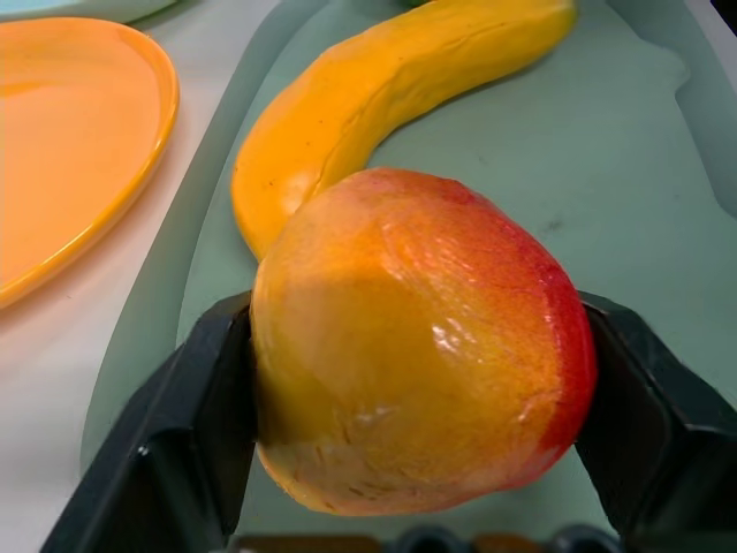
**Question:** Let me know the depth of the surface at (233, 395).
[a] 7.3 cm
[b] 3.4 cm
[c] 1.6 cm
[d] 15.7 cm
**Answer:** a

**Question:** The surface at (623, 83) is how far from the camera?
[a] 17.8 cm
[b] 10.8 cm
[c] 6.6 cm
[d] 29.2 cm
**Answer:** a

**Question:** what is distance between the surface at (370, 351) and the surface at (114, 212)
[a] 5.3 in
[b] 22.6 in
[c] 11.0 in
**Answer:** a

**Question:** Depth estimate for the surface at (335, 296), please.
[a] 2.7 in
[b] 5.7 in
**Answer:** a

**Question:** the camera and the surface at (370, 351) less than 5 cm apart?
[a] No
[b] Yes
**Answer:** a

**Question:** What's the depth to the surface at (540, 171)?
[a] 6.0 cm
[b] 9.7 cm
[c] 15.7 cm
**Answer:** c

